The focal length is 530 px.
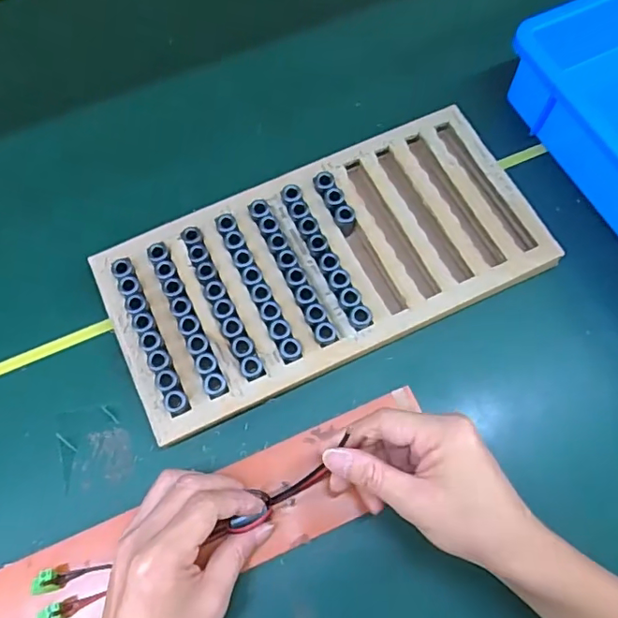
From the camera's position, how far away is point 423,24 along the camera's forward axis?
559mm

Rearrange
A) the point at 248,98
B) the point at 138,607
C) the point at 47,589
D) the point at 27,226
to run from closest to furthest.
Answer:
the point at 138,607
the point at 47,589
the point at 27,226
the point at 248,98

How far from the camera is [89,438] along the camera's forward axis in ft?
1.37

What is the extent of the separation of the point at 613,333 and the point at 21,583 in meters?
0.48

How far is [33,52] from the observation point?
2.173 ft

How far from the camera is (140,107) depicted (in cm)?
52.9

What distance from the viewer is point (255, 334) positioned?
421 mm

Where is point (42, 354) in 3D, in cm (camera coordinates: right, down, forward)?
(-22.7, 3.9, 44.9)

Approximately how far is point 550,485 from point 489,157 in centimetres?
27.9

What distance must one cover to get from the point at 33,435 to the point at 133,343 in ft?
0.35

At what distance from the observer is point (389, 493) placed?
33.2cm

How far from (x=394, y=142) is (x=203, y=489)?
332mm

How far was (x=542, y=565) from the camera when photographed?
12.40 inches

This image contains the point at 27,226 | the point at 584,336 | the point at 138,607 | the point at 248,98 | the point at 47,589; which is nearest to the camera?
the point at 138,607

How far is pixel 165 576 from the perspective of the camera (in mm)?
305

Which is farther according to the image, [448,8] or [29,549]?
[448,8]

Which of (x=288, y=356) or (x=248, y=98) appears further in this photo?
(x=248, y=98)

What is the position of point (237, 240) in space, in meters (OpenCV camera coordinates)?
(-0.060, -0.057, 0.444)

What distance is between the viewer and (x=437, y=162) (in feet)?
1.55

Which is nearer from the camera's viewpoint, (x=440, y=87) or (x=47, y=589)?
(x=47, y=589)

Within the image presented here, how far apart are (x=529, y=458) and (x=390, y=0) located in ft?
1.57

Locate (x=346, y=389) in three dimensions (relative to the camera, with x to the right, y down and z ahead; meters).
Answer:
(0.030, 0.065, 0.431)

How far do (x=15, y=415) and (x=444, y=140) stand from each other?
43.9cm
